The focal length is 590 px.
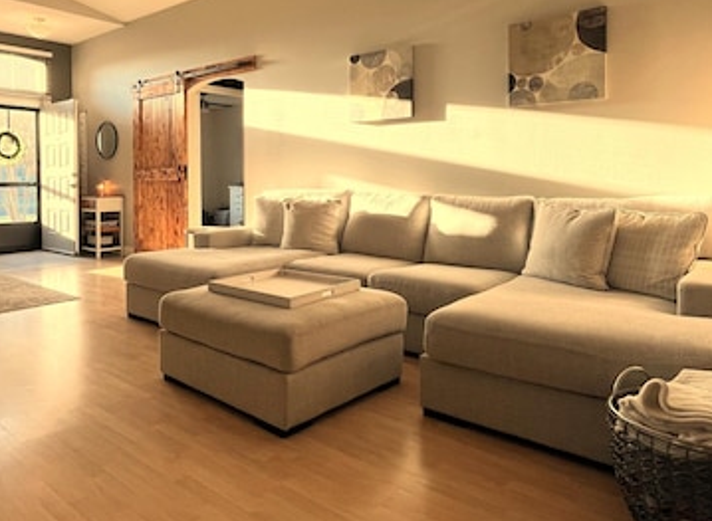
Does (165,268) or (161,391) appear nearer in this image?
(161,391)

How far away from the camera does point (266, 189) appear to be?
5.54 m

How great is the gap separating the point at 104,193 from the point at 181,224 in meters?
1.44

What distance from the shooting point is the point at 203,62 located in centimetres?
587

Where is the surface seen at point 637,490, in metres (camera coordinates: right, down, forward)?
(0.72, 0.60, 1.76)

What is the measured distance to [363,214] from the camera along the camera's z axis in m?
4.36

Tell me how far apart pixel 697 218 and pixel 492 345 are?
1362mm

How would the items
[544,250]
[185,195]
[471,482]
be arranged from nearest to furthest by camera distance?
1. [471,482]
2. [544,250]
3. [185,195]

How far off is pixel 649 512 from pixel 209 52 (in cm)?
541

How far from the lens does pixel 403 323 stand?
3.03m

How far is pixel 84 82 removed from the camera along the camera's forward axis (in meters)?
7.37

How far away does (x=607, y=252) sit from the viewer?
126 inches

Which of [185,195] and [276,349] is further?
[185,195]

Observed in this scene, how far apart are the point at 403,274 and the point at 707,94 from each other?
1.86 meters

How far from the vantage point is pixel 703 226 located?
3116mm

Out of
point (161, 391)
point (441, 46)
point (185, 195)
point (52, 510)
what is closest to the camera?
point (52, 510)

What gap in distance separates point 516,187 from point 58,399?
3.09 meters

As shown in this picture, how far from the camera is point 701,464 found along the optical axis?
164cm

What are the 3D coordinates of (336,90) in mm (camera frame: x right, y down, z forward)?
(-189, -1430, 4942)

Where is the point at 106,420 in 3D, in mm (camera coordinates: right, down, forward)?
(-1061, 681, 2396)

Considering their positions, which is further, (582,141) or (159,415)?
(582,141)

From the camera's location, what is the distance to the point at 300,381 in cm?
241

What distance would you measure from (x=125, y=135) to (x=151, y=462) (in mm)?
5721
